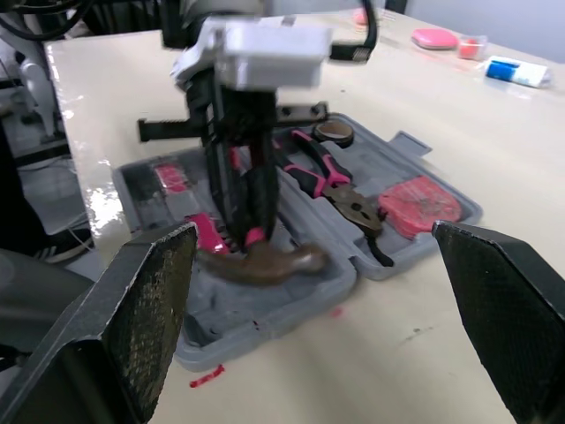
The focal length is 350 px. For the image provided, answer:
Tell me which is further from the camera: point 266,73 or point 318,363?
point 318,363

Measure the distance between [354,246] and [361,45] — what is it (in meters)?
0.126

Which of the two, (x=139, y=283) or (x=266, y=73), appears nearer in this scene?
(x=139, y=283)

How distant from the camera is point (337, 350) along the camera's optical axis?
0.203 metres

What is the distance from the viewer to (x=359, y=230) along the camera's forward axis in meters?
0.251

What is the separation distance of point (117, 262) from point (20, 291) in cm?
35.9

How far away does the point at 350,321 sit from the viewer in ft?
0.709

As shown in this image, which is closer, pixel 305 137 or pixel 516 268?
pixel 516 268

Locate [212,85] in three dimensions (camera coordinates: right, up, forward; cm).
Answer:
(-3.9, 6.8, 18.8)

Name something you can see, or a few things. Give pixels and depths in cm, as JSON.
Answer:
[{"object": "pink tape measure", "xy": [420, 201], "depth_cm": 27.0}, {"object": "tape roll", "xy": [334, 132], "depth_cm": 35.3}, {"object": "pliers", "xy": [330, 181], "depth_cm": 29.4}]

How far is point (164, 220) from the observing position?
26.3 cm

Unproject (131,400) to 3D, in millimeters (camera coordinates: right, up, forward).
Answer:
(-27, -33, 61)

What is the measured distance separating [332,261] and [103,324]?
0.607ft

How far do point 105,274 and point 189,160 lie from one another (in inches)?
10.49

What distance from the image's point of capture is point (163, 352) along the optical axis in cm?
7.4

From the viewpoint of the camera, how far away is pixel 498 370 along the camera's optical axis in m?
0.072

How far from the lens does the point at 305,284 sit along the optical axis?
22.5 cm

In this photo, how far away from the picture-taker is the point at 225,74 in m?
0.153
